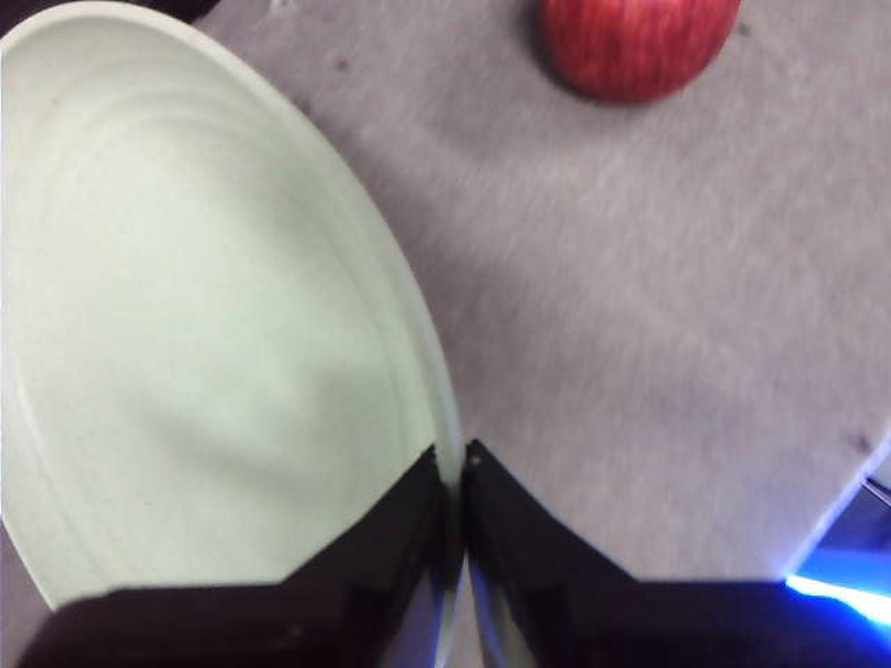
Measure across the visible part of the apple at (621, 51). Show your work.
Actual size: about 5.9 cm
Edge pixels: (547, 51), (719, 51)
Size in pixels = 719 - 547 = 172 px
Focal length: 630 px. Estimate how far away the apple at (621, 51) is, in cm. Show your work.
Depth = focal length * actual size / size in pixels = 630 * 5.9 / 172 = 21.6 cm
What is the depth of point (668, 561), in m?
0.22
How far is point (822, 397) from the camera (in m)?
0.23
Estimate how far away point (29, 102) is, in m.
0.16
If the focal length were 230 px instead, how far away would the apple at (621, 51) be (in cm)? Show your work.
Depth = focal length * actual size / size in pixels = 230 * 5.9 / 172 = 7.9 cm
